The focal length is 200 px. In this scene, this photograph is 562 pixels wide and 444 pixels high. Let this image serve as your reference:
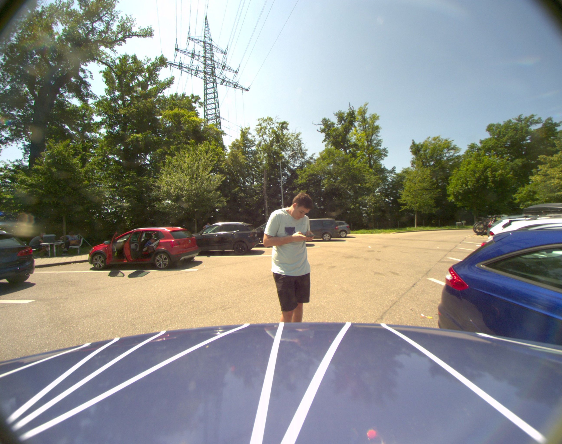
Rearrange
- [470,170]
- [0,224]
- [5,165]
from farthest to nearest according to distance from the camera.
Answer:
[470,170] > [5,165] > [0,224]

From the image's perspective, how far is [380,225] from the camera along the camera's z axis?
1341 inches

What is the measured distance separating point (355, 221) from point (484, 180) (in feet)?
52.6

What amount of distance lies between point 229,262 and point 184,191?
10.3 metres

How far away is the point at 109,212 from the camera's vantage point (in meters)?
19.7

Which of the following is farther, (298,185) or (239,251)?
(298,185)

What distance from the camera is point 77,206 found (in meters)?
12.3

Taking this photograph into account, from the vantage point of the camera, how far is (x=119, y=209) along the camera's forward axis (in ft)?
61.4

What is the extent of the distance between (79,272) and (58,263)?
8.06 feet

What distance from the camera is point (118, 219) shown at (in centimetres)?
1908

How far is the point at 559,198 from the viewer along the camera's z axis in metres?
13.8

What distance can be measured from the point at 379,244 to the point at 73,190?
64.0ft

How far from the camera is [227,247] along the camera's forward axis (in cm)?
951

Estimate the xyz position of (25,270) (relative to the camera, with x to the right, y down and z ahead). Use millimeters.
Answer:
(-6993, 1249, 5380)

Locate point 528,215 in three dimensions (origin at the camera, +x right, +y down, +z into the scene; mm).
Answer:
(9446, -343, 7552)

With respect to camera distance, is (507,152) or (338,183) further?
(507,152)

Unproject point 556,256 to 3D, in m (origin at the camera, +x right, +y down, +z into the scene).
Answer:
(1.83, 0.21, 1.31)

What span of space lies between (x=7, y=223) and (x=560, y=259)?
26354mm

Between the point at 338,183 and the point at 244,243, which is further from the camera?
the point at 338,183

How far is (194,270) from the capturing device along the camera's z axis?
7.20m

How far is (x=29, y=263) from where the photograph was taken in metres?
5.56

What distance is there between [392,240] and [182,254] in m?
14.2

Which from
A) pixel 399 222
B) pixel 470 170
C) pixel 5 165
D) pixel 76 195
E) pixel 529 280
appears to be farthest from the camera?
pixel 399 222
